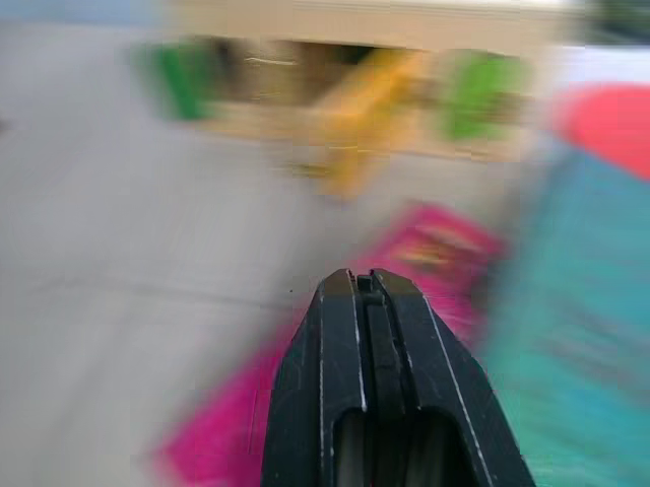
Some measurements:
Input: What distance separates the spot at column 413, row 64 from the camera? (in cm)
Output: around 28.0 cm
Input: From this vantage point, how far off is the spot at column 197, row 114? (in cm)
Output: around 33.7 cm
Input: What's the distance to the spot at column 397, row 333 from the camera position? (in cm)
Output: around 6.8 cm
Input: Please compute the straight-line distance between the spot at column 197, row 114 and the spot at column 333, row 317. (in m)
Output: around 0.312 m
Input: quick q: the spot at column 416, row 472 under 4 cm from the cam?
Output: nope
